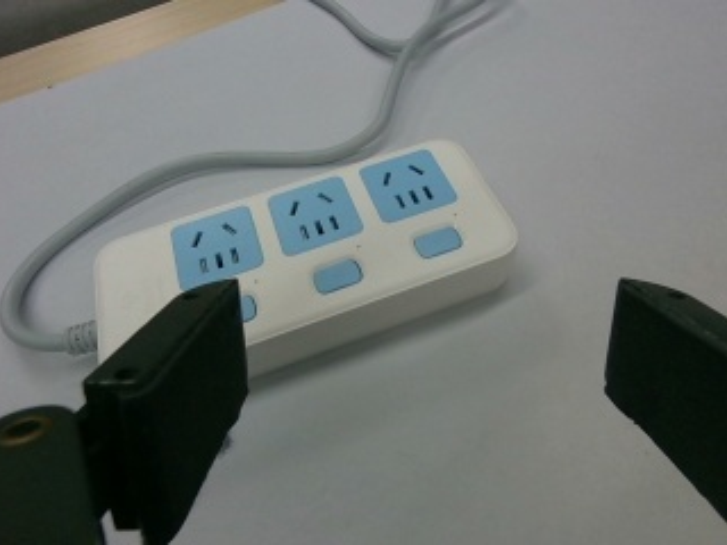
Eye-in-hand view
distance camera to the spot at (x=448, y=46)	316 millimetres.
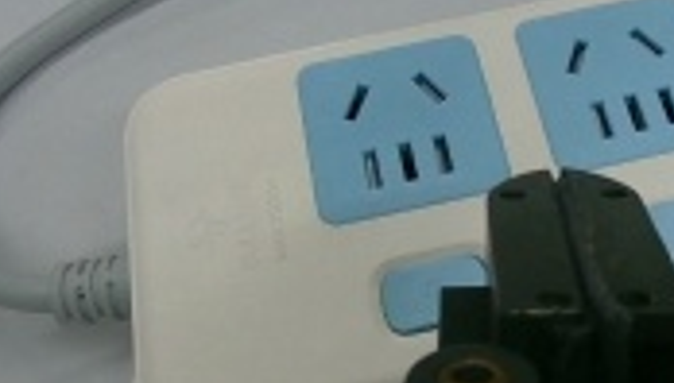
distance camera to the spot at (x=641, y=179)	140 millimetres.
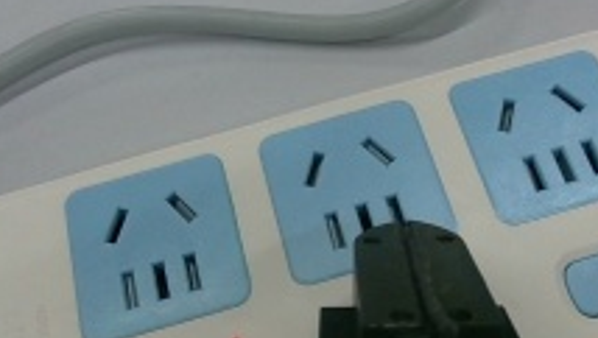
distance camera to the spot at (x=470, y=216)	118 millimetres.
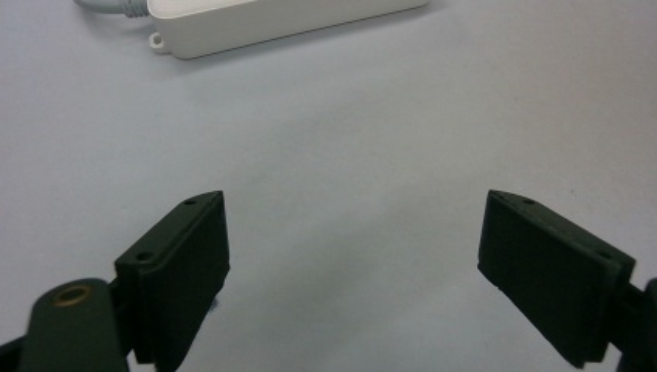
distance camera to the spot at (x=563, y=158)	170 millimetres.
